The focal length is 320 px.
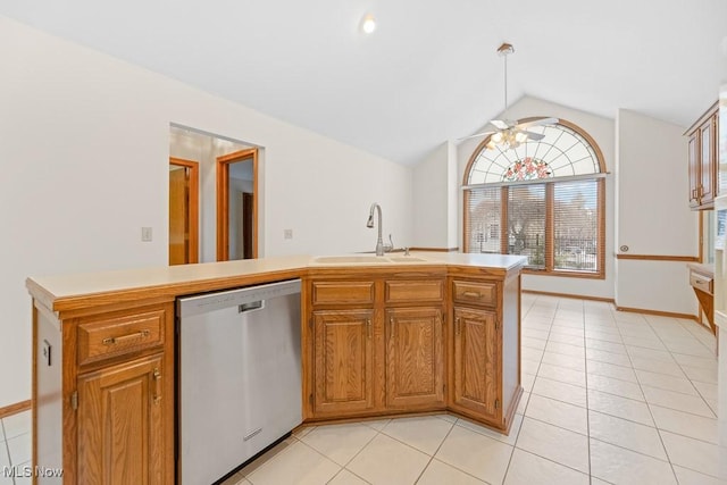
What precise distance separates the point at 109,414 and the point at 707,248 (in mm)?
5697

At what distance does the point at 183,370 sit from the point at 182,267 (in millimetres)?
625

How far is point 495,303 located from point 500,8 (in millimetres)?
3267

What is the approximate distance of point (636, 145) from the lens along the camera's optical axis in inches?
174

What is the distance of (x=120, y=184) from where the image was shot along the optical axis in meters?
2.31

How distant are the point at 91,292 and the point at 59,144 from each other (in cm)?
168

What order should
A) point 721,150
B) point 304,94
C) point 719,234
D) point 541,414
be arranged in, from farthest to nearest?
point 304,94
point 541,414
point 719,234
point 721,150

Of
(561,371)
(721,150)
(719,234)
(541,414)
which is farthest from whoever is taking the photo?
(561,371)

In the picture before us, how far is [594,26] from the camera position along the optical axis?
304 centimetres

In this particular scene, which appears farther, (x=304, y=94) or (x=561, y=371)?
(x=304, y=94)

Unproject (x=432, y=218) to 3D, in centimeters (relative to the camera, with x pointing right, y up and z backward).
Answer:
(130, 45, -599)

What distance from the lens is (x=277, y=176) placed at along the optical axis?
3.46 m

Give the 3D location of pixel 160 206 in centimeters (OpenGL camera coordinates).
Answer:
(-162, 29, -254)

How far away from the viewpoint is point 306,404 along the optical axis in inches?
70.2

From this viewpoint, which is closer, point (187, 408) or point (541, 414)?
point (187, 408)

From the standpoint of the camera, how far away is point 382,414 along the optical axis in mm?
1898

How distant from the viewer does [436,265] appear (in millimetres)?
1853

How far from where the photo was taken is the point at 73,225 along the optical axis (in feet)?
6.89

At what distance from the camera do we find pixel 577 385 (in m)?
2.38

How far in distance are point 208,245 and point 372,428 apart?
3350 mm

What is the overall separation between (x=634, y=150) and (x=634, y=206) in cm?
77

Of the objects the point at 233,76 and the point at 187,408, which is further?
the point at 233,76

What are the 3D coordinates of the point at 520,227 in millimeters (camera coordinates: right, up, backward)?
(2896, 272, -5840)
